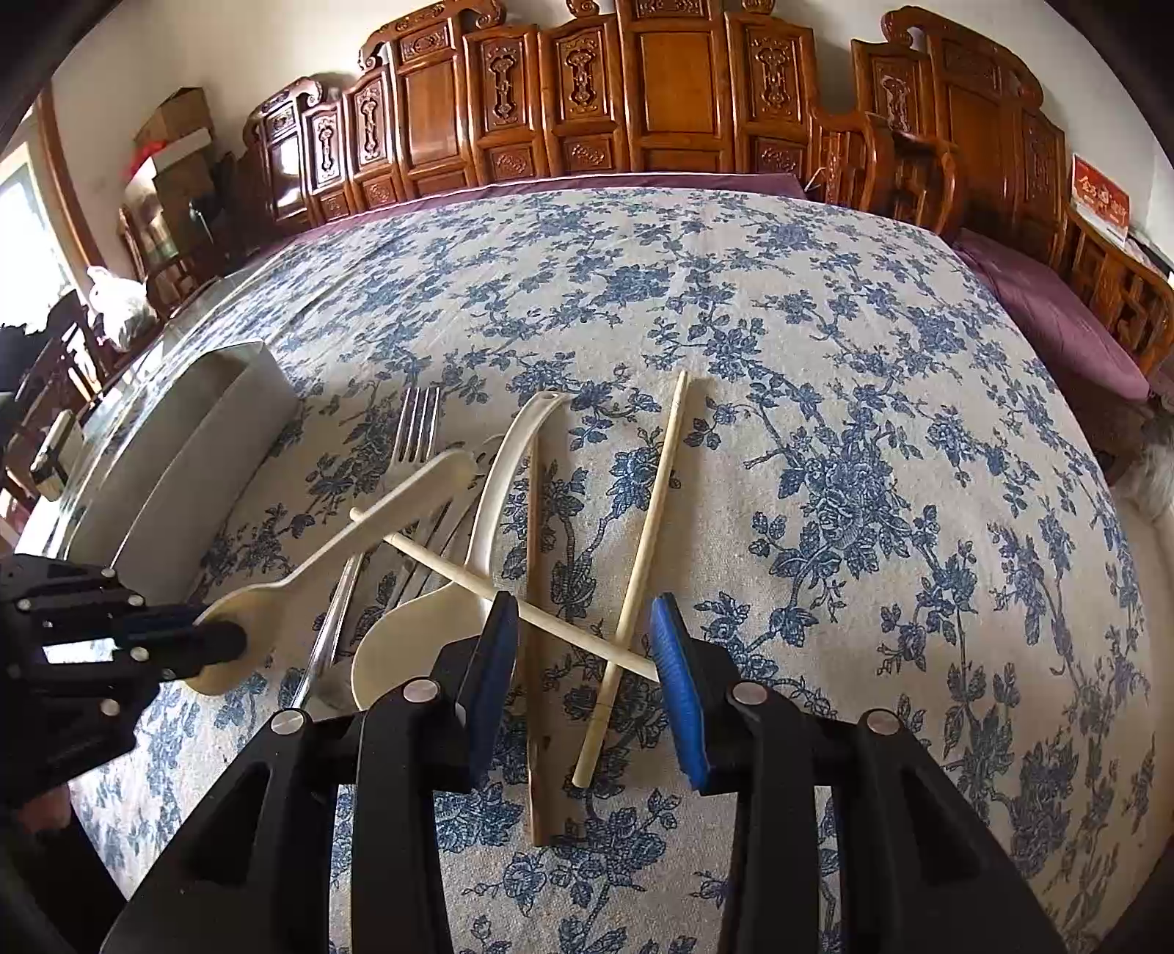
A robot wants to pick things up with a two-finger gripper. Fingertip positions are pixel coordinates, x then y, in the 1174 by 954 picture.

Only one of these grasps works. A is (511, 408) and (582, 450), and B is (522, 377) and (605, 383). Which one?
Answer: A

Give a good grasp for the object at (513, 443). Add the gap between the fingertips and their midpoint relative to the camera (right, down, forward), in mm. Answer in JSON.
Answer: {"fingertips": [[487, 448], [569, 492]], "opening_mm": 49, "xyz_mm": [-26, -12, 195]}

